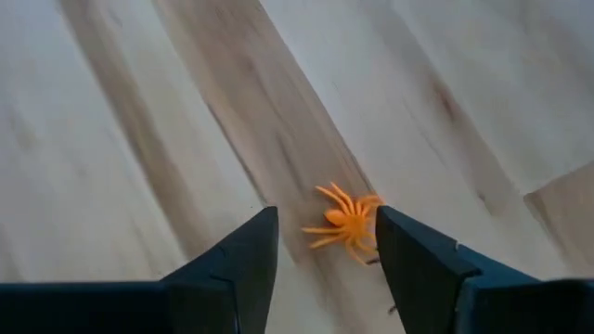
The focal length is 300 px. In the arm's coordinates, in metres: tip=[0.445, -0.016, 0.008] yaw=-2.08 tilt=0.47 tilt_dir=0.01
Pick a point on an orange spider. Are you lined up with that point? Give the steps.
Orange spider: pixel (345, 225)
Going straight down, the gripper lands at: (336, 215)
Offset right in the image ≈ 0.003 m
Offset up in the image ≈ -0.004 m
Image right, in the arm's axes = (cos(yaw), sin(yaw)) = (cos(-2.08), sin(-2.08)) = (-0.487, -0.873)
Image up, in the arm's axes = (-sin(yaw), cos(yaw)) = (0.873, -0.487)
Move = offset right × image right + offset up × image up = 0.003 × (-0.487, -0.873) + (-0.004) × (0.873, -0.487) = (-0.005, -0.001) m
New position = tip + move = (0.445, -0.016) + (-0.005, -0.001) = (0.440, -0.017) m
Distance to move = √((-0.005)² + (-0.001)²) = 0.005 m
Lined up (within 0.02 m)? 0.005 < 0.02, so yes
